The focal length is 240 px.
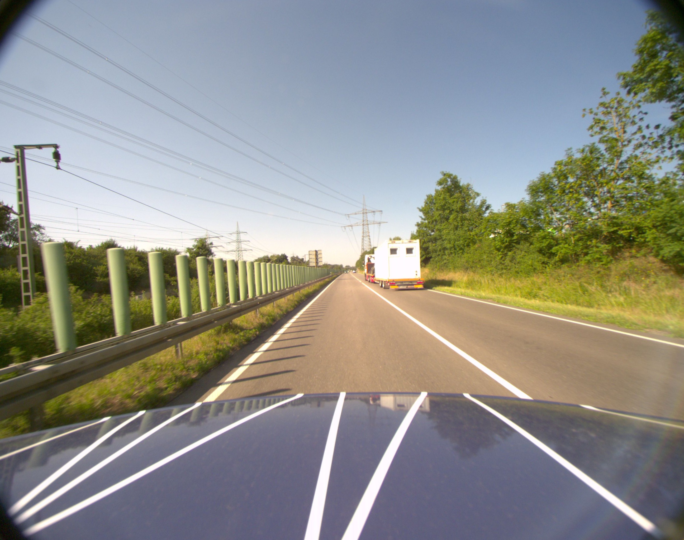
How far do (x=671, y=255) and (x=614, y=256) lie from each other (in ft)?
14.7

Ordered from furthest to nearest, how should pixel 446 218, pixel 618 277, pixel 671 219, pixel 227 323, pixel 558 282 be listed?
pixel 446 218, pixel 558 282, pixel 618 277, pixel 671 219, pixel 227 323

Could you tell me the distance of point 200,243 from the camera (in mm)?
56294

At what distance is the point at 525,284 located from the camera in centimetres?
1320

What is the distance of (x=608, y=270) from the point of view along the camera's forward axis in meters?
10.1

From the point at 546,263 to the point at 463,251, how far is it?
905cm

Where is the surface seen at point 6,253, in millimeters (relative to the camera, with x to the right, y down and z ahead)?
(-36395, -2087, 25982)

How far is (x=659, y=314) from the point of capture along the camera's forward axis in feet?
22.2

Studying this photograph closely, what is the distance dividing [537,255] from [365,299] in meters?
9.98

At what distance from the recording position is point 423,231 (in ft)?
96.4

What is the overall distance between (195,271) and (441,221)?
29.1 m

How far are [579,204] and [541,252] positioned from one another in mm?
3067

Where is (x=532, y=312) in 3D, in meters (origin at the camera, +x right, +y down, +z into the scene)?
(6.65, 1.42, 8.47)

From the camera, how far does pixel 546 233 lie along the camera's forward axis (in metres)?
12.9

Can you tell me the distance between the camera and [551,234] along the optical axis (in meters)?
12.6

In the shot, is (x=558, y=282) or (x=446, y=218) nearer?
(x=558, y=282)

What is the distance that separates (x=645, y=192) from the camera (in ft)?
34.0

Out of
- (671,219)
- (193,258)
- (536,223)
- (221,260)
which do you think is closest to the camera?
(671,219)

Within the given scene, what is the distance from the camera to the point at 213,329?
201 inches

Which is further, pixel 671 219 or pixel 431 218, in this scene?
pixel 431 218

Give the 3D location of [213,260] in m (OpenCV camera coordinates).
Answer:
(-36.89, -3.59, 68.19)

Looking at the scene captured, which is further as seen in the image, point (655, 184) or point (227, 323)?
point (655, 184)

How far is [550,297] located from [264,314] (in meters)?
11.9
